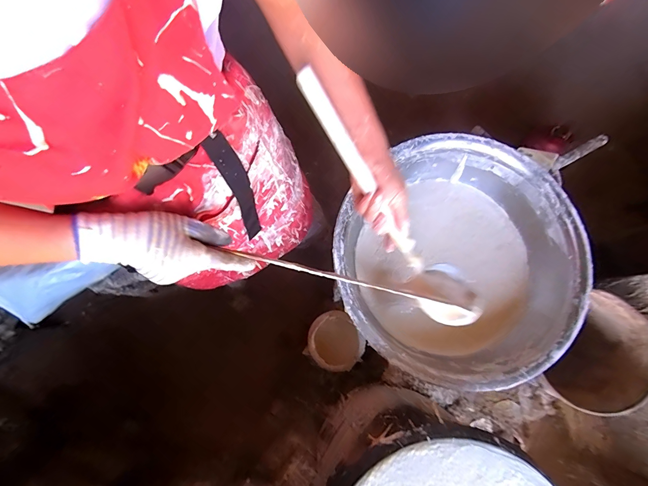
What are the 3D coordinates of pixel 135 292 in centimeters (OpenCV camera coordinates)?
(-63.3, 16.7, 112.7)

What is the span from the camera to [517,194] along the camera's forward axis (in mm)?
818

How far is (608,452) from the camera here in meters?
1.207

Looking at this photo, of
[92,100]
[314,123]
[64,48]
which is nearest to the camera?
[64,48]

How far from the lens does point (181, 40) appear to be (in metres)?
0.246

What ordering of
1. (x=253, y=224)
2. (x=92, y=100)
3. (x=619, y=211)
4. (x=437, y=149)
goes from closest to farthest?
(x=92, y=100)
(x=253, y=224)
(x=437, y=149)
(x=619, y=211)

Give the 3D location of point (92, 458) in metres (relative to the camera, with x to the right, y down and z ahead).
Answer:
(-0.761, 0.709, 1.105)

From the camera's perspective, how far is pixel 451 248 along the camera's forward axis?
33.91 inches

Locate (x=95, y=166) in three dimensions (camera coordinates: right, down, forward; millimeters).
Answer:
(-170, -56, 249)

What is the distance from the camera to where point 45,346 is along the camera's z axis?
3.680ft

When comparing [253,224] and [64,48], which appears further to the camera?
[253,224]

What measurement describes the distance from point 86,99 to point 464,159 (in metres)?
0.768

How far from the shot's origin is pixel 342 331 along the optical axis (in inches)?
35.87

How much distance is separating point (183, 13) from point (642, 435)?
62.72 inches

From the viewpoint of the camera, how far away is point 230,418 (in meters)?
1.292

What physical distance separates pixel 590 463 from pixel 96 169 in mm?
1777

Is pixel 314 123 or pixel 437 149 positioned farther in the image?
pixel 314 123

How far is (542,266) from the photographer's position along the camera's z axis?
78.8 cm

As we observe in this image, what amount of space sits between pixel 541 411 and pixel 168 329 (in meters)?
1.494

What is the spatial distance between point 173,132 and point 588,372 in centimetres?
127.9

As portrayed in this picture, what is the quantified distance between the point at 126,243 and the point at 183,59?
202mm

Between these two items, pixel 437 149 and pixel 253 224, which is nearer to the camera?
pixel 253 224

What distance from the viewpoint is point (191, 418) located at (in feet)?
4.205
